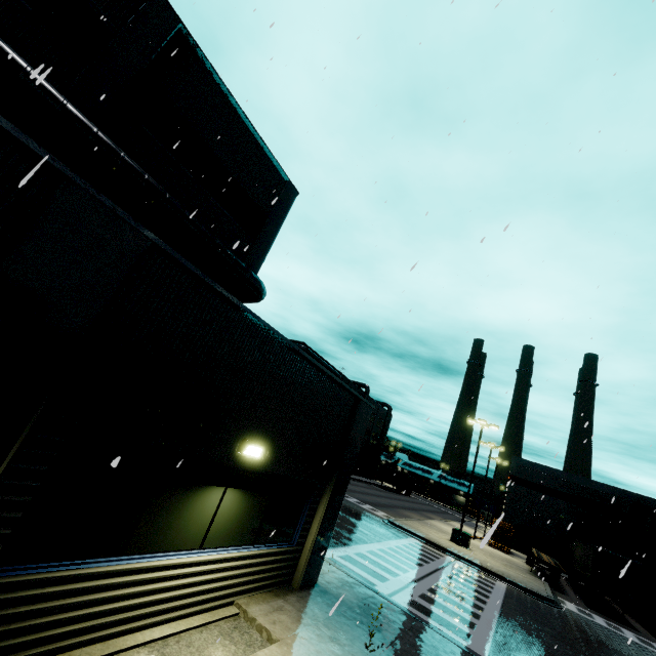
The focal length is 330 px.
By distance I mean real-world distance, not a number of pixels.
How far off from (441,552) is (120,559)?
22.9m

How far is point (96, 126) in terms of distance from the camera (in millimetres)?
10312

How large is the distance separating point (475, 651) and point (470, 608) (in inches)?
168

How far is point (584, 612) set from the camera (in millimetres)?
20719

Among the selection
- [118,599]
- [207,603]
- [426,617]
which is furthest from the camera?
[426,617]

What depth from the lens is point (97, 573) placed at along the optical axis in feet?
14.2

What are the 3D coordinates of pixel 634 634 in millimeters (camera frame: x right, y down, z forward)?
(18660, 18660, 19938)

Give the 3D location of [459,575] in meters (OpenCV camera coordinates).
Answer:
(6.96, 13.08, 17.33)

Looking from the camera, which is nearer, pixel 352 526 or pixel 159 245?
pixel 159 245

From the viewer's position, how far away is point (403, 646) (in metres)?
7.35

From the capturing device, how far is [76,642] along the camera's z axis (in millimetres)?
4230

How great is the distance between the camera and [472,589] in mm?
15469

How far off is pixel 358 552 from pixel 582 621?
14685mm

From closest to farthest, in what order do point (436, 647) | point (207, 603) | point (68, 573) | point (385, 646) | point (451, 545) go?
1. point (68, 573)
2. point (207, 603)
3. point (385, 646)
4. point (436, 647)
5. point (451, 545)

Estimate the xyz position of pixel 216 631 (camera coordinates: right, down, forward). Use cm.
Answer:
(-193, 526, 568)

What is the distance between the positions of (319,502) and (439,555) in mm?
16859

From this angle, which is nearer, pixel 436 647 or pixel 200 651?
pixel 200 651

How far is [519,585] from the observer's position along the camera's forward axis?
1969 cm

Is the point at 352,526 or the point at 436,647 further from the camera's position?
the point at 352,526

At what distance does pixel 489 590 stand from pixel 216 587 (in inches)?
665

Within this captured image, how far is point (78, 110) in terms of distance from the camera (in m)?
9.13

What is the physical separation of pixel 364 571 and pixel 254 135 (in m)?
18.8

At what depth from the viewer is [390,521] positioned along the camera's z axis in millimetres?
24609
